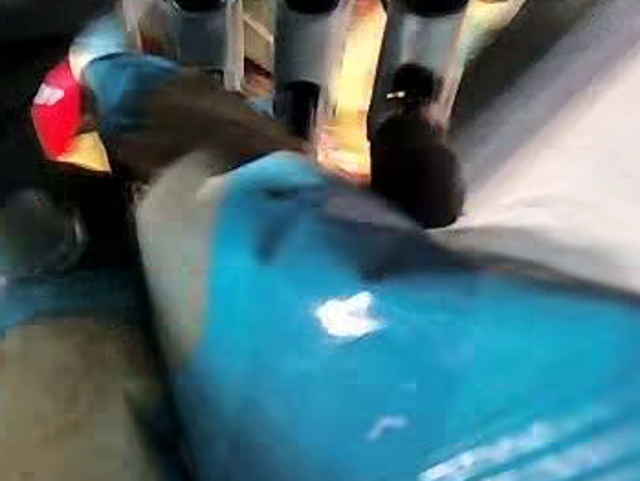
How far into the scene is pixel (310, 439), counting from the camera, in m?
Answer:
The depth is 0.065 metres.
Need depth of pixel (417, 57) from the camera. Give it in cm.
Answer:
Around 12.9 centimetres.
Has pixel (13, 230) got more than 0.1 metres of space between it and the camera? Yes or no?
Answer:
no
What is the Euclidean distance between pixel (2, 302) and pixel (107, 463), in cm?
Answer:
Roughly 3.0 centimetres in a straight line.
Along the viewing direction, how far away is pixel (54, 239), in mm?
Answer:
Roughly 81 millimetres from the viewpoint.
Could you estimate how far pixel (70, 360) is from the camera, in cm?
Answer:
Roughly 7.2 centimetres from the viewpoint.
